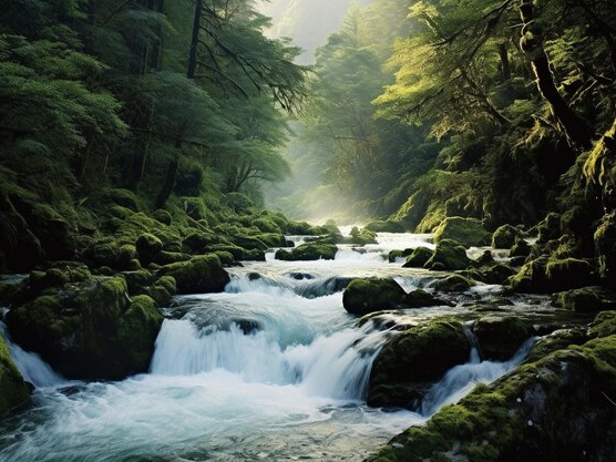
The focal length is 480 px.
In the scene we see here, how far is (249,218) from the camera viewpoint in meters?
24.8

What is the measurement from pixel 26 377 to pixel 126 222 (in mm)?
8269

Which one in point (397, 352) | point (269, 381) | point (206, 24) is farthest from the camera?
point (206, 24)

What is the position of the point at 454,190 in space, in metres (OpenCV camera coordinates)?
(7.20, -2.01, 23.56)

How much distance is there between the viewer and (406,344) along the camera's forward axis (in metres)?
6.61

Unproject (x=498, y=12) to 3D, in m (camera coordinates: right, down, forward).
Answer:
(4.22, -4.85, 10.69)

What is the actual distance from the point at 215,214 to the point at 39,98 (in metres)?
15.7

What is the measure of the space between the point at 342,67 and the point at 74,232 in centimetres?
3276

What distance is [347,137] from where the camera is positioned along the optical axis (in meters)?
37.6

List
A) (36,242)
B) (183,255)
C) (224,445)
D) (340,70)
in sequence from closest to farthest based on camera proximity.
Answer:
(224,445)
(36,242)
(183,255)
(340,70)

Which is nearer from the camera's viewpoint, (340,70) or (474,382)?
(474,382)

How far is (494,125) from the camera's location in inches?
801

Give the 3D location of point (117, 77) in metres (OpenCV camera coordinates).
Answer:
(-5.97, -4.84, 14.91)

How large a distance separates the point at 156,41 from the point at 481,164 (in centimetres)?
1582

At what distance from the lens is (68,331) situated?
23.8 feet

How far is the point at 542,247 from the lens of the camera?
41.4 feet

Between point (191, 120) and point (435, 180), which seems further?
point (435, 180)

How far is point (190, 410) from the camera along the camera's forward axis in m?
6.47

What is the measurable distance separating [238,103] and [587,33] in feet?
58.9

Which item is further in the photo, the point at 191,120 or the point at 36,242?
the point at 191,120

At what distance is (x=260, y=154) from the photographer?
66.1 feet

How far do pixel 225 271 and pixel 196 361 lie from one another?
162 inches

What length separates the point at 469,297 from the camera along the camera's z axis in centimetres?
1036
